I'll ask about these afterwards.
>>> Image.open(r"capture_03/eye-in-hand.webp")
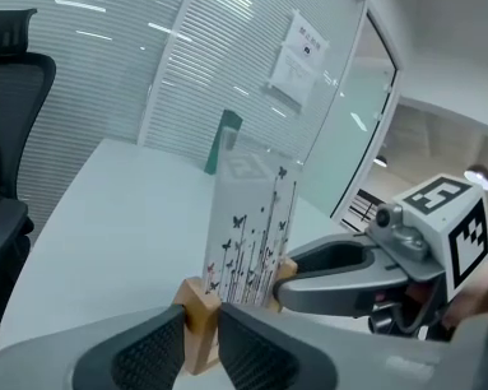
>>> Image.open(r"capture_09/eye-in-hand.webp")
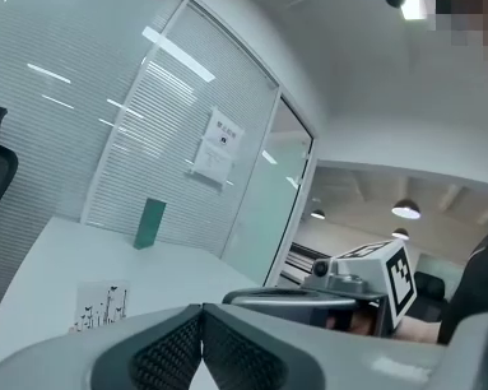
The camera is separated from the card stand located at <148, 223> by 843 mm.
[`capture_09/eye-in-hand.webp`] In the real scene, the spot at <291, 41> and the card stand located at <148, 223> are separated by 2345 mm, point to point.
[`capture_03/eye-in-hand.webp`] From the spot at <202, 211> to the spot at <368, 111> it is 1914 mm.
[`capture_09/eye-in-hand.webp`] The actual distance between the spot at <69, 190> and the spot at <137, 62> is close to 818 mm.
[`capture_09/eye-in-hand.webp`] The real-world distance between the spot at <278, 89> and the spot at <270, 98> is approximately 152 mm.
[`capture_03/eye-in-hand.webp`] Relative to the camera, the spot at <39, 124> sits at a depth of 490 mm.
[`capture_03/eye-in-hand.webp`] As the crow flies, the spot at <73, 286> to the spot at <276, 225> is 198 mm.
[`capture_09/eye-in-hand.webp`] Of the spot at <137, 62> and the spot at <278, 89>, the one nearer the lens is the spot at <137, 62>.
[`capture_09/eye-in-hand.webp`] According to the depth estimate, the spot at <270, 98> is 1721 mm from the camera.
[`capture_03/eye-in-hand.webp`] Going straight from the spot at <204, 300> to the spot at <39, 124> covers 945 mm.
